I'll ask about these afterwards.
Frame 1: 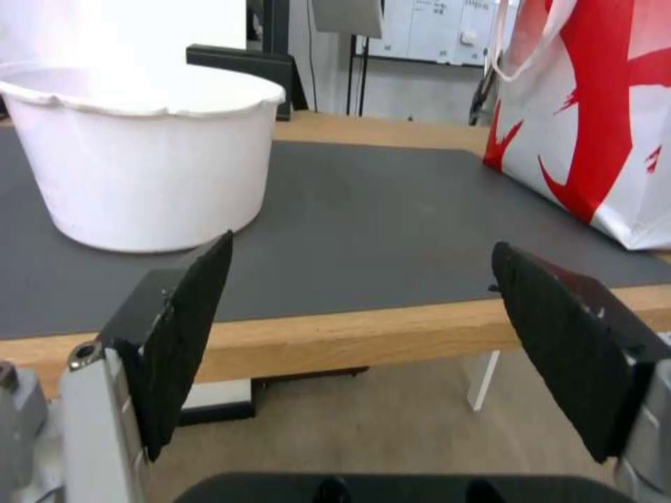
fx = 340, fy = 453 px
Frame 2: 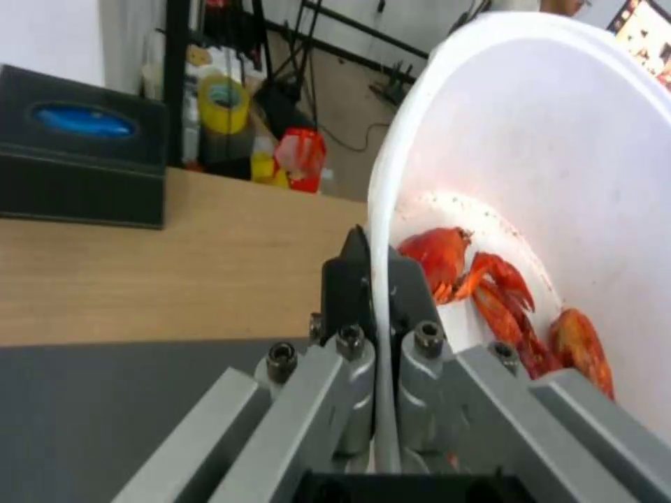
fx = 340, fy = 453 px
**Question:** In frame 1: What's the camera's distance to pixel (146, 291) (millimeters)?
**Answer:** I'd say 91 mm.

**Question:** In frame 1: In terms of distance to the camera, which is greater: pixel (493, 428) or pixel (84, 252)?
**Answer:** Pixel (493, 428) is further away.

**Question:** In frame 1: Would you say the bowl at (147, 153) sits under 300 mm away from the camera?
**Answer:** Yes.

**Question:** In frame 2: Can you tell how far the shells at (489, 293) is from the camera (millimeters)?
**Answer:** The depth is 209 mm.

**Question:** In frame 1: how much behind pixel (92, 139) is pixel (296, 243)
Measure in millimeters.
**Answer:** Depth difference is 94 mm.

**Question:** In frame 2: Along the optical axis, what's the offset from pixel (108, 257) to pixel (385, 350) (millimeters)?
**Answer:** Around -369 mm, I think.

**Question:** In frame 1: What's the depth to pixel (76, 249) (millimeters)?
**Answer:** Estimated at 266 mm.

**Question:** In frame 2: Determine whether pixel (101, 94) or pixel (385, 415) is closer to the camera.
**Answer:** Pixel (385, 415) is closer to the camera.

